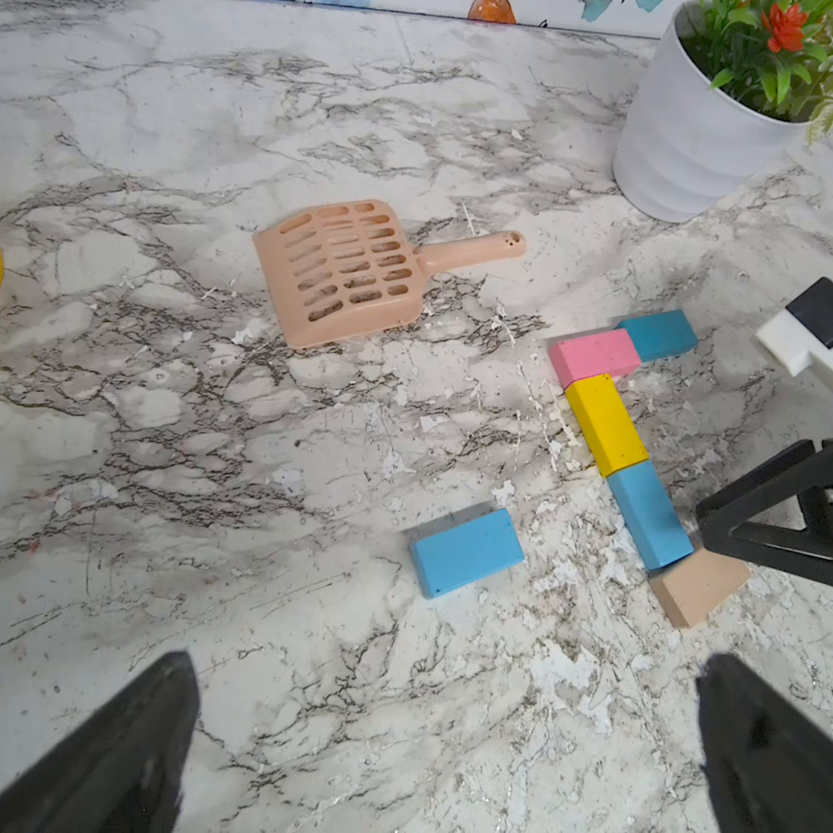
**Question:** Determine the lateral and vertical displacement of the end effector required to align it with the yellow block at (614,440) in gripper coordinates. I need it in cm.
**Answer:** Right: 10.9 centimeters and down: 9.4 centimeters

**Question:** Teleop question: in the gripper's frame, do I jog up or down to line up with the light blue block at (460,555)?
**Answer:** Down

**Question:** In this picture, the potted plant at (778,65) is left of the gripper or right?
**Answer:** Right

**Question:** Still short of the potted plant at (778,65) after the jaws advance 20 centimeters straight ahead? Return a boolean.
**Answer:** True

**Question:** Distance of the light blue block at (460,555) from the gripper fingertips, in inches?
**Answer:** Approx. 7.4 inches

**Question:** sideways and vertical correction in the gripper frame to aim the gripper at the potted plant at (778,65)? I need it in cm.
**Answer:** Right: 22.2 centimeters and up: 10.8 centimeters

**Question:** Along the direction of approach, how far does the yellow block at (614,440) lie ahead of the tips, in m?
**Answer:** Approx. 0.218 meters

